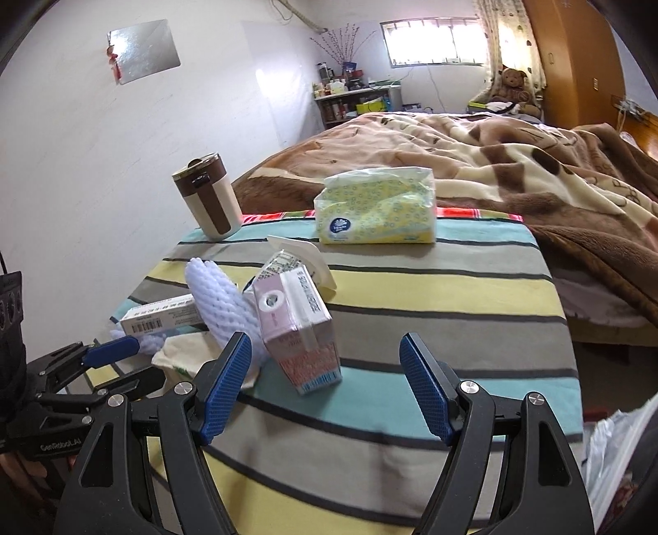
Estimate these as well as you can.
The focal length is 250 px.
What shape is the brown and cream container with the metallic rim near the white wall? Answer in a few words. A tall cylinder
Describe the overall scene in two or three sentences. Black gripper fingers with blue pads reach toward a surface covered in a striped cloth, which holds small boxes, a pack of tissues, a cylindrical container and some packaging. Behind it is a bed with a brown patterned blanket. At the back of the room are a window with a curtain, a wooden cabinet, a teddy bear and a cluttered shelf.
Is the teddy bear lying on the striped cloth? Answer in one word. No
Set the gripper width for the carton @ column 296, row 329: how wide is it? 3.6cm, roughly.
